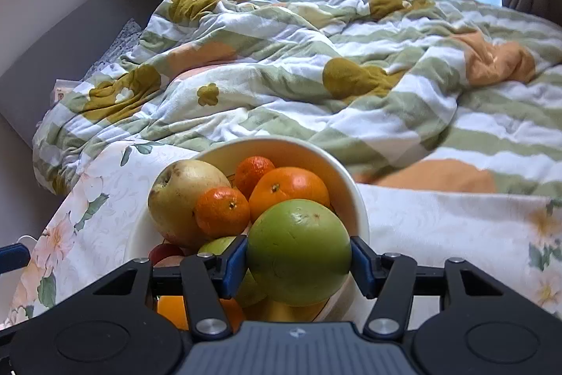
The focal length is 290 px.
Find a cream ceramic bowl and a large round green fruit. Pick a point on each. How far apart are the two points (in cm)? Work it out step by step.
Cream ceramic bowl: pixel (353, 187), depth ≈ 19.8 cm
Large round green fruit: pixel (298, 250), depth ≈ 11.3 cm
Difference in the image plane ≈ 4.3 cm
Depth difference = 19.8 − 11.3 = 8.5 cm
Straight-line distance = √(difference in the image plane² + depth difference²) = √(4.3² + 8.5²) = 9.5 cm
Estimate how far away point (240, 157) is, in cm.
26.0
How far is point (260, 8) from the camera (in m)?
0.812
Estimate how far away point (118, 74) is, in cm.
90.1
